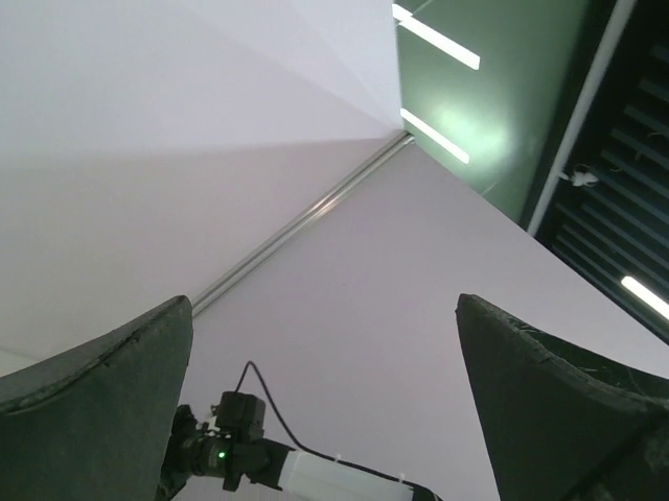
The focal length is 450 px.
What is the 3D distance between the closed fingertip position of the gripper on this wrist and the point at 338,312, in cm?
84.6

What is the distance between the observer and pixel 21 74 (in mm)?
508

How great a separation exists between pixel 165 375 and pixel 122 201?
67.7 cm

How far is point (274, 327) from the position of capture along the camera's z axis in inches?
39.27

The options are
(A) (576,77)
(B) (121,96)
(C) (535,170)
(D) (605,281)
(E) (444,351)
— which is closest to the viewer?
(B) (121,96)

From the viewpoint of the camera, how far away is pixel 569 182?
7.937 feet

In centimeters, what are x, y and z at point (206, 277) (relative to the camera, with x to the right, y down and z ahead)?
(-28.8, 6.0, 100.9)

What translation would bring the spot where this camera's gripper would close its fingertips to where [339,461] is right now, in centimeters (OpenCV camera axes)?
(0.9, 27.1, 46.3)

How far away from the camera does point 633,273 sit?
2478mm

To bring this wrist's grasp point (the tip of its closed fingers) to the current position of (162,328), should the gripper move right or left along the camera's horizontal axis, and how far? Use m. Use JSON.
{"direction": "left", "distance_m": 0.043}

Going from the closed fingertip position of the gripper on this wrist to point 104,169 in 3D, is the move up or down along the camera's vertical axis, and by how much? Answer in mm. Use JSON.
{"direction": "up", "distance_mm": 138}

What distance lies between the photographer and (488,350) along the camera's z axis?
0.121 meters

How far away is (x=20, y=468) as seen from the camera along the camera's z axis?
65mm

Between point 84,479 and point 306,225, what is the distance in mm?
1019

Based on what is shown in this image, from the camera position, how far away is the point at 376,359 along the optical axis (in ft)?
3.034

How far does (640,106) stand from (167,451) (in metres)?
2.065

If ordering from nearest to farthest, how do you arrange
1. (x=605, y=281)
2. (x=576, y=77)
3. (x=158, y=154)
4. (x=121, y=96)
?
1. (x=121, y=96)
2. (x=158, y=154)
3. (x=576, y=77)
4. (x=605, y=281)

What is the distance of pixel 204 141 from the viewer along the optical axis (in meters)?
0.742

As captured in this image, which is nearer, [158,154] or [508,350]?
[508,350]

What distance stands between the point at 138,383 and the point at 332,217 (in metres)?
0.996

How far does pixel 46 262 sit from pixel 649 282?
2753 mm

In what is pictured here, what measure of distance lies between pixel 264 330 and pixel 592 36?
5.707ft

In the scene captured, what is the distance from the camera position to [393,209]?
1.076 meters

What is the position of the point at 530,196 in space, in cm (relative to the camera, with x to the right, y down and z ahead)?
(116.3, -32.0, 268.4)

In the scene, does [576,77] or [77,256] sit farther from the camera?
[576,77]

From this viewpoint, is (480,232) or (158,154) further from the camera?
(480,232)

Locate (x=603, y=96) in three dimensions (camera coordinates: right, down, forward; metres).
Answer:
(1.132, -0.649, 1.897)
